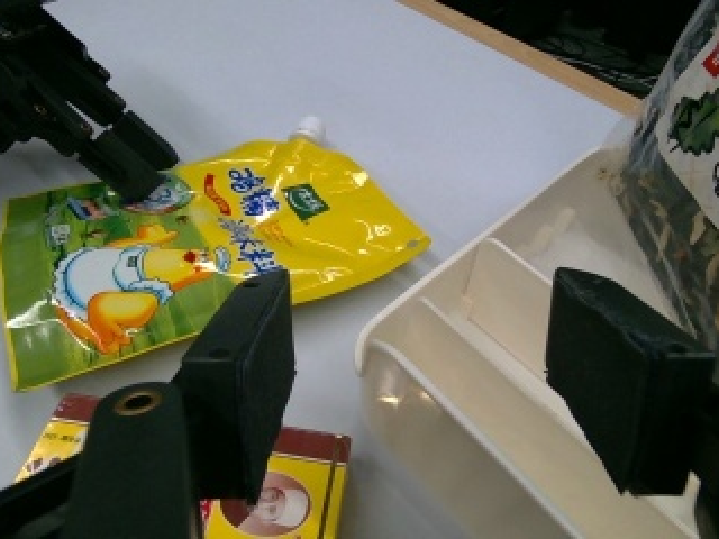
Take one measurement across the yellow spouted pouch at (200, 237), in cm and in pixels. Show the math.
Physical size ≈ 20.1 cm
Endpoints: (4, 299), (373, 184)
Size in pixels = √((373 − 4)² + (299 − 184)²) = 387 px
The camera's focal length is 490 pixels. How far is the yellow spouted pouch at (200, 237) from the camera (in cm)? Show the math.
Depth = focal length × physical size ÷ size in pixels = 490 × 20.1 ÷ 387 = 25.4 cm
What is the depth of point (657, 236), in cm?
23.3
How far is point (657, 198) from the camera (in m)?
0.23
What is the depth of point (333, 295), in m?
0.27
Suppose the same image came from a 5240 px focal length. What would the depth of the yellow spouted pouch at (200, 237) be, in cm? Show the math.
Depth = focal length × physical size ÷ size in pixels = 5240 × 20.1 ÷ 387 = 272.2 cm
